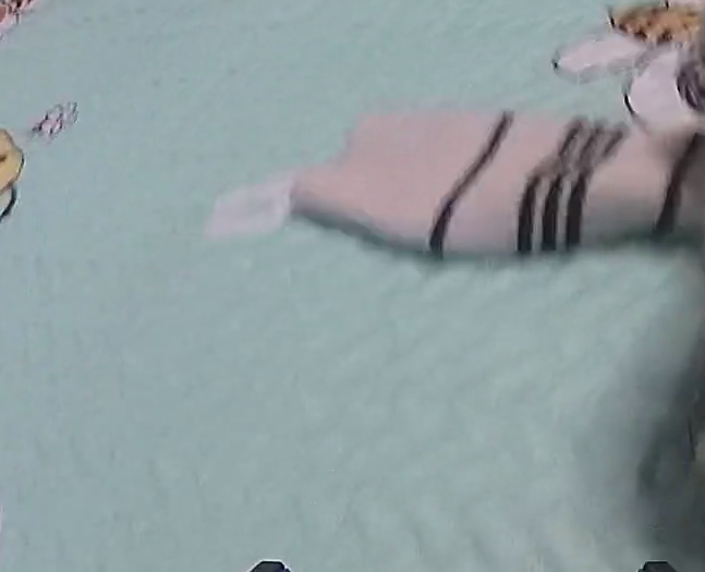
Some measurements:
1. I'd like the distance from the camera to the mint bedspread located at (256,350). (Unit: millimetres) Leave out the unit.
316
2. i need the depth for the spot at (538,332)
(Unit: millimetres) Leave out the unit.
283
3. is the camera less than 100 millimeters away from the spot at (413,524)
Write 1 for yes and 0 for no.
0
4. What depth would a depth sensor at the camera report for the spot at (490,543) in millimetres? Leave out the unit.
232
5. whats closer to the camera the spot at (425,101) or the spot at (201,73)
spot at (425,101)
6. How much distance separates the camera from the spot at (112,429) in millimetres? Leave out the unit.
310
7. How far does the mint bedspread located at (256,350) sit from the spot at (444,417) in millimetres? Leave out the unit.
85
